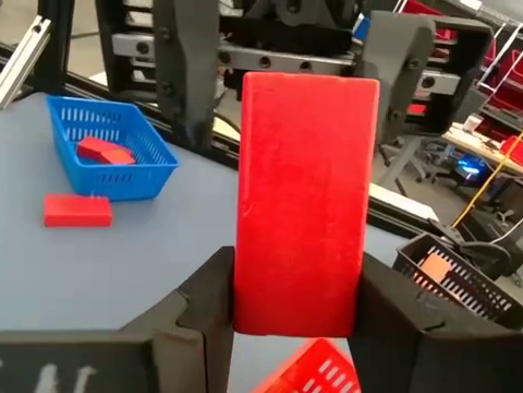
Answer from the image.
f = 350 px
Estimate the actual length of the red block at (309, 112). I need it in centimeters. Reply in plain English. Approximately 6.0 cm.
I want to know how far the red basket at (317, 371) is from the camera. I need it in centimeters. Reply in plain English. Looks like 27.3 cm.
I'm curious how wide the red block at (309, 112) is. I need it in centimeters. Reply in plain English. Around 2.8 cm across.
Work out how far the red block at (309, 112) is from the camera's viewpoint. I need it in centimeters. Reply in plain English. 7.6 cm, roughly.
